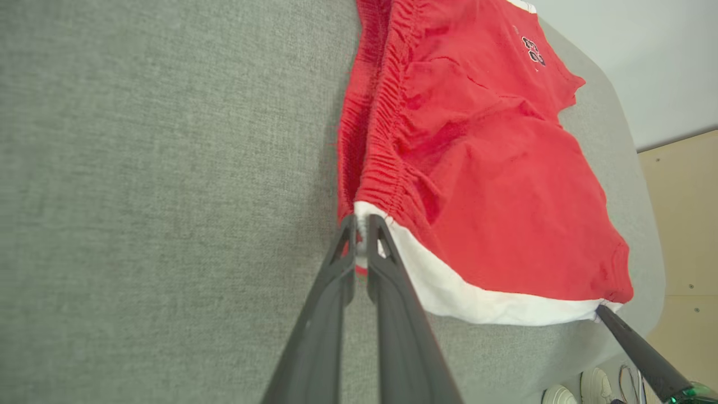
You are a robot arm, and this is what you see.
range to pixel [164, 265] = 0.100 metres.
pixel [547, 70] camera depth = 0.263 metres.
farther from viewpoint pixel [208, 296] vs pixel [519, 63] = Pixel [519, 63].
